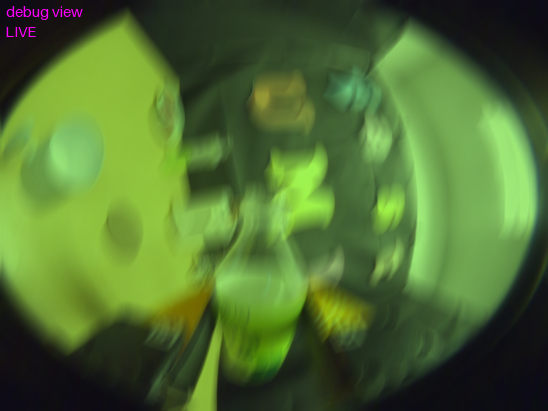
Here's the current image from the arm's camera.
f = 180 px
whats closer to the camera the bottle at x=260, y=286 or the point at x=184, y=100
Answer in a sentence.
It's the bottle at x=260, y=286.
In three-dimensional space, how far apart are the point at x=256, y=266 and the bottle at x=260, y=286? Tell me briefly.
Estimated: 1.4 centimetres.
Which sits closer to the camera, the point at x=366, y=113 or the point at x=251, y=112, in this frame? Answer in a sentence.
The closer one is the point at x=251, y=112.
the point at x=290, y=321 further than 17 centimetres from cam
Nope
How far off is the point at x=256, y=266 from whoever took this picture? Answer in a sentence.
The point at x=256, y=266 sits about 9.9 centimetres away.
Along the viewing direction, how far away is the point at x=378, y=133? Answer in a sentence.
The depth is 88.0 centimetres.
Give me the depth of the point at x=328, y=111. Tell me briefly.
Roughly 81.5 centimetres.
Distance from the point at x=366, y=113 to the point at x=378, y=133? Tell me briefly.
Roughly 15.6 centimetres in a straight line.
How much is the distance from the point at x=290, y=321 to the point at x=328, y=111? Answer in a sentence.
It's about 101.2 centimetres.
